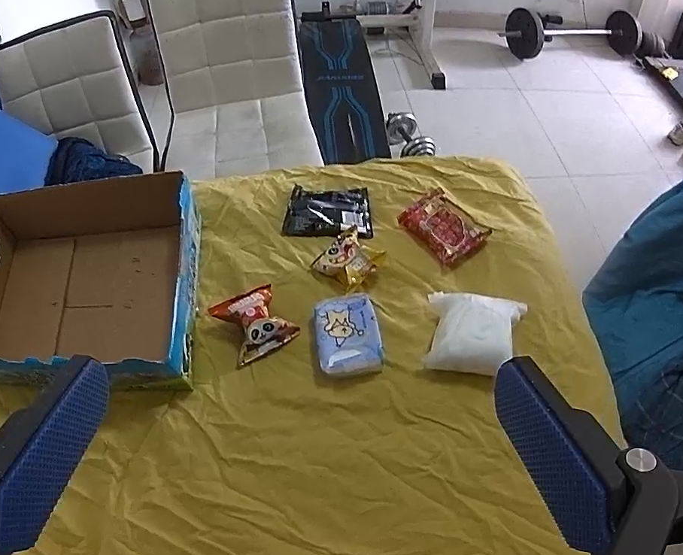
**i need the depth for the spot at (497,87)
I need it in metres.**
Roughly 1.88 metres from the viewpoint.

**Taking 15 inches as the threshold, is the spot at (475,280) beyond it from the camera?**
yes

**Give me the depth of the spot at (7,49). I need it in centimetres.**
The depth is 82 centimetres.

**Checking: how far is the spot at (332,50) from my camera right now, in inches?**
Somewhere near 69 inches.

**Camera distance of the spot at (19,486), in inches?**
3 inches, roughly.

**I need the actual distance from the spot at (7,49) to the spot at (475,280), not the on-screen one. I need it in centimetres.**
Approximately 117 centimetres.

